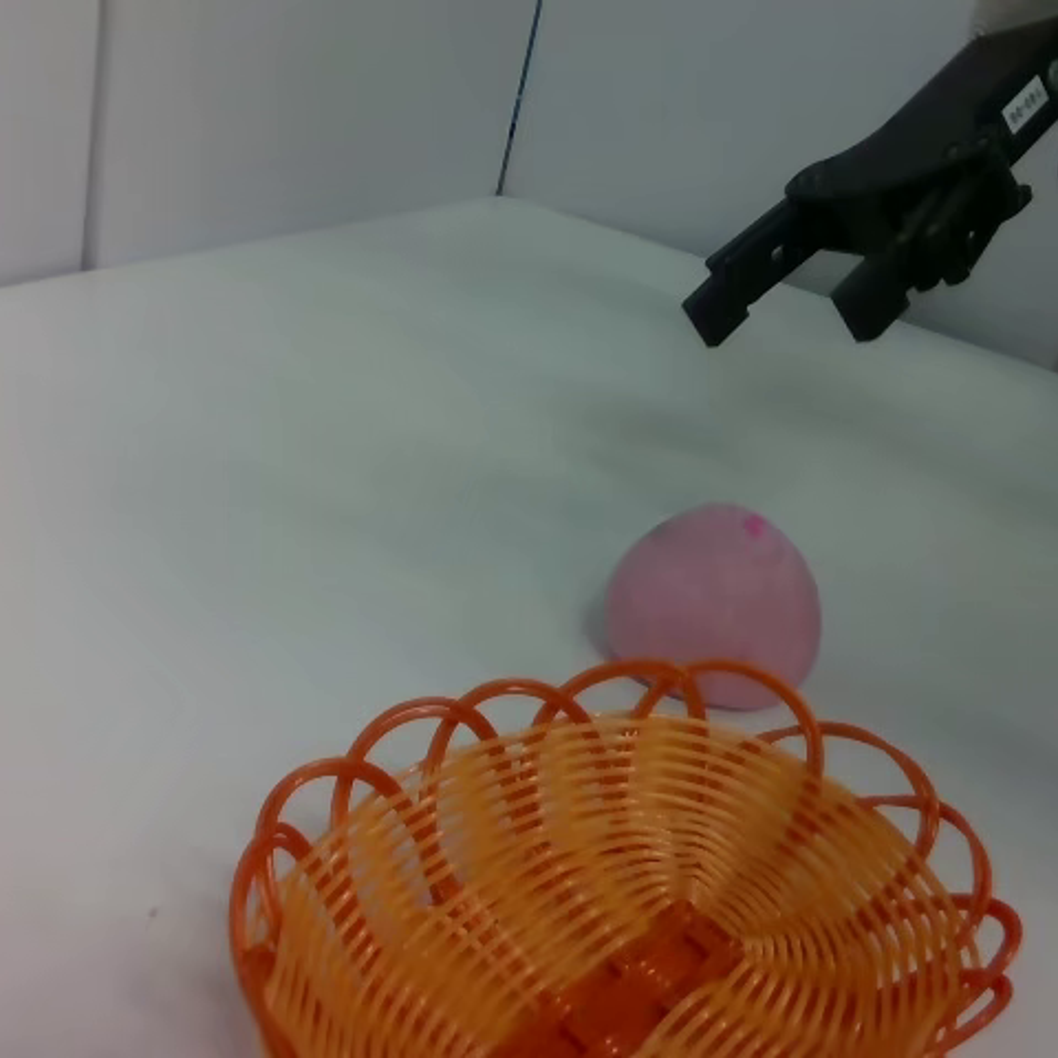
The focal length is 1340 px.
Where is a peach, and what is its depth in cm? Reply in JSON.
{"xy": [713, 602], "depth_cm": 35.7}
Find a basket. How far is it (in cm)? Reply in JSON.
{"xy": [620, 884], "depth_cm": 28.9}
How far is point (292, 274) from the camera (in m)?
0.65
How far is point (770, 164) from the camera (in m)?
0.80
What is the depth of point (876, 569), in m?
0.48
